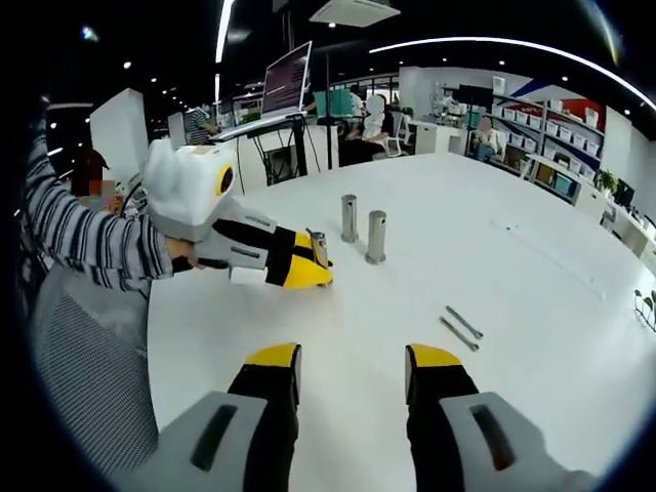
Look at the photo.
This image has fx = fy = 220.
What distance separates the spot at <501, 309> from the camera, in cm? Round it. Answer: approx. 19 cm
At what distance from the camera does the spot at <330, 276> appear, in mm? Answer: approx. 213 mm
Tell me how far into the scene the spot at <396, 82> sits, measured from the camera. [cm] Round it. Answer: approx. 447 cm
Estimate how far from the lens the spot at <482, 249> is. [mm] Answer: approx. 282 mm
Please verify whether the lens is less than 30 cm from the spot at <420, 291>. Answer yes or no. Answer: yes
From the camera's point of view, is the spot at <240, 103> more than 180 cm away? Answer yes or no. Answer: yes
